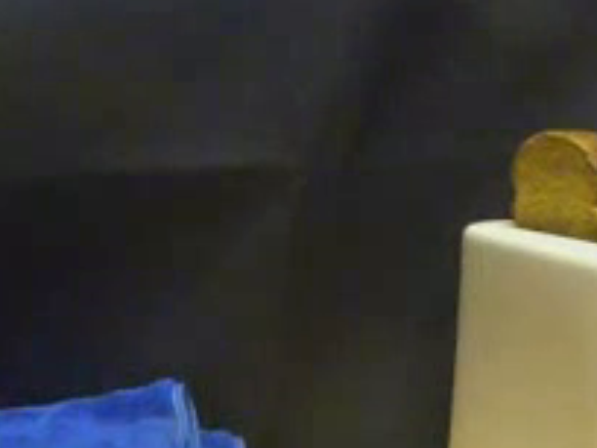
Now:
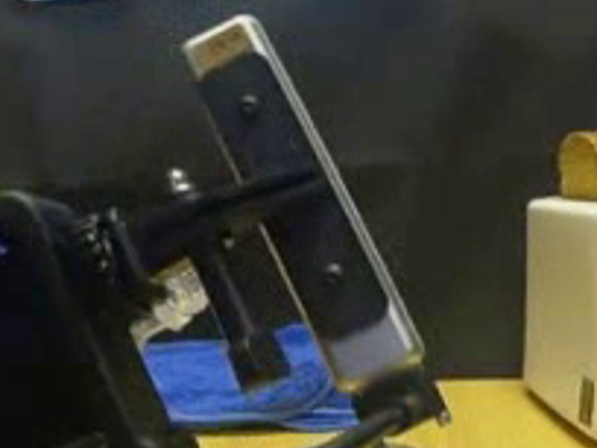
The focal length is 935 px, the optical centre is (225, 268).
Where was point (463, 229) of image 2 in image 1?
[364, 260]
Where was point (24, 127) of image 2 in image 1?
out of view
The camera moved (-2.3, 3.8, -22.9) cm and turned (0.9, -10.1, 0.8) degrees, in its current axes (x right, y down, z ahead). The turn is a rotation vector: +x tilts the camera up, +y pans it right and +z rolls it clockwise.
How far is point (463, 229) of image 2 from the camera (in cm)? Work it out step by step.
In image 1: (364, 260)
Lens distortion: too large to triangulate
Estimated depth ~ 73.6 cm
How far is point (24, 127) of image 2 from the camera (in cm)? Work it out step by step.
In image 1: out of view, so can't triangulate
Estimated depth ~ 76.2 cm
